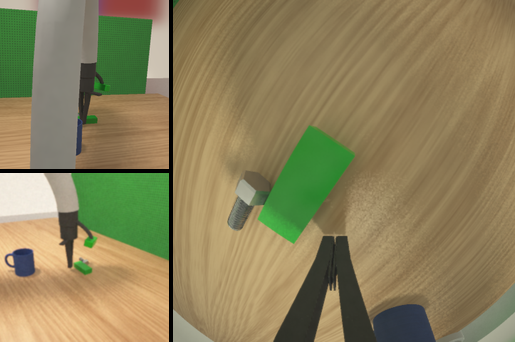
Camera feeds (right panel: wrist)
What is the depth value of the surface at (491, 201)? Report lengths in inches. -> approx. 4.9 inches
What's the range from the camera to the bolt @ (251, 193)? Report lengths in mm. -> approx. 105 millimetres
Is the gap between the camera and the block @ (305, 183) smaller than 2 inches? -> no
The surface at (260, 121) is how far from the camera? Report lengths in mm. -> approx. 119 millimetres
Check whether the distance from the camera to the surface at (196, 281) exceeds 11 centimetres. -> yes
